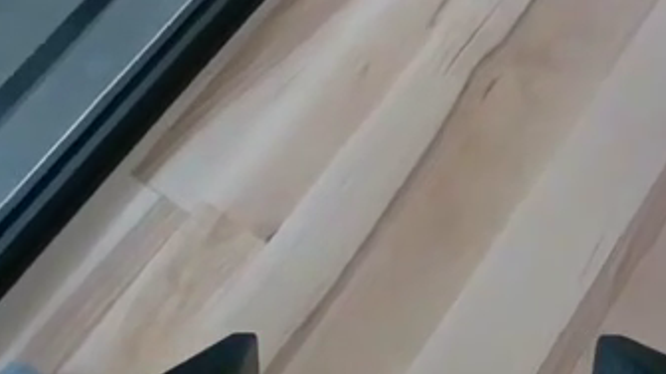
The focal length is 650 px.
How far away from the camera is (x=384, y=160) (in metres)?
0.312

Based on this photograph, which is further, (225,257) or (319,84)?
(319,84)

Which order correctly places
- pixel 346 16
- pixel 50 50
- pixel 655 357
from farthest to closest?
pixel 50 50 → pixel 346 16 → pixel 655 357

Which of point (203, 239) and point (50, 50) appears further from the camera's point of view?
point (50, 50)

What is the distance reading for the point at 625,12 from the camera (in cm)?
32.3

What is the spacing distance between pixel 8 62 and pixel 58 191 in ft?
5.744

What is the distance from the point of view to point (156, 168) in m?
0.339

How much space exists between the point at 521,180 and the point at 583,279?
0.054 meters

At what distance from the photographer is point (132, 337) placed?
0.296 m

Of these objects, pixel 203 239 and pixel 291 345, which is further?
pixel 203 239

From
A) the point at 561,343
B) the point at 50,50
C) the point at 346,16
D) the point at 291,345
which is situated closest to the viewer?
the point at 561,343

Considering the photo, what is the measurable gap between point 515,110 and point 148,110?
0.189 m

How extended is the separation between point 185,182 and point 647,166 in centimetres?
22.0

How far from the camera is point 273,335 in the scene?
0.282 metres

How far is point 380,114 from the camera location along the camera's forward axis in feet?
1.067

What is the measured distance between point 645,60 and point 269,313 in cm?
21.5

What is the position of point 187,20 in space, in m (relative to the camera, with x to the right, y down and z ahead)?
(-0.078, -0.088, 0.362)

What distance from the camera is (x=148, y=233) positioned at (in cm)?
32.0

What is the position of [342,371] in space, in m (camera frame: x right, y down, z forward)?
(0.004, 0.078, 0.267)

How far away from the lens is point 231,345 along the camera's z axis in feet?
0.323

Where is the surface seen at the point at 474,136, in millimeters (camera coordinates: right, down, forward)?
(68, -24, 308)

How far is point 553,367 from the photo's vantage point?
9.82 inches

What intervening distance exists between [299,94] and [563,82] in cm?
13.2
